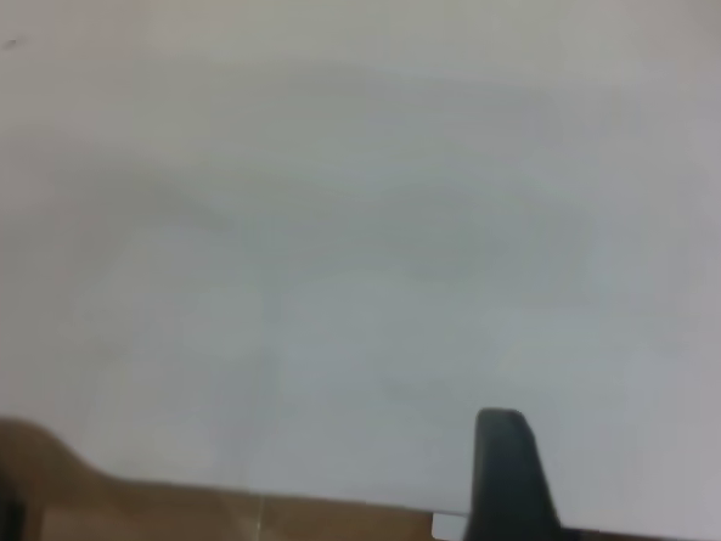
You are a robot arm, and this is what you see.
**I'd like the distance from the camera to the spot at pixel column 291, row 244.
a) 70 cm
b) 44 cm**
b

**Depth of the spot at pixel column 35, row 234 from the viewer?
a) 22 cm
b) 44 cm**
b

**Tell me the distance from the camera to the spot at pixel column 24, row 421.
a) 24 cm
b) 118 cm
c) 69 cm
d) 40 cm**
d

**What's the camera's distance to the spot at pixel column 344, row 441?
a) 20 cm
b) 28 cm
c) 40 cm
d) 14 cm**
c

**Which sits further from the lens, the spot at pixel column 479, row 492 or the spot at pixel column 708, row 66?
a) the spot at pixel column 479, row 492
b) the spot at pixel column 708, row 66**
b

**Work out how far the spot at pixel column 642, row 72 is from the camera's viewpoint.
a) 49 cm
b) 25 cm**
a

